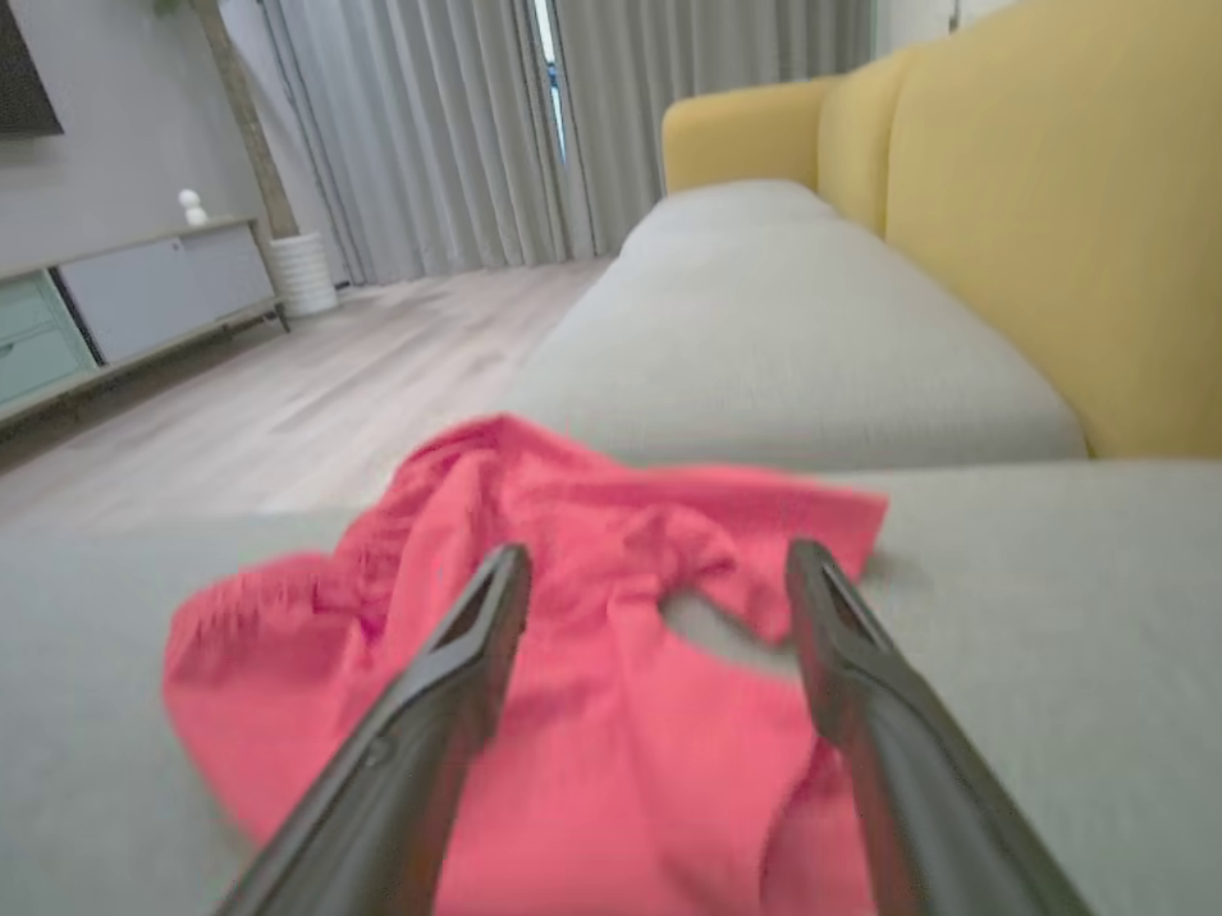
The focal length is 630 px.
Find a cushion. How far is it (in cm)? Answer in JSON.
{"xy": [764, 347], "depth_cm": 60.7}
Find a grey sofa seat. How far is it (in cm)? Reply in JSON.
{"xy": [1179, 624], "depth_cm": 23.1}
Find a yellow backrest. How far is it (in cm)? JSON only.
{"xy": [1179, 181], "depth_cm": 41.7}
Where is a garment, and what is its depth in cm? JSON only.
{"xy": [655, 801], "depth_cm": 16.5}
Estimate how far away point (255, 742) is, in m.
0.199
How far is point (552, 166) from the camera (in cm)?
327.3
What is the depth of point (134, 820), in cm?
20.5
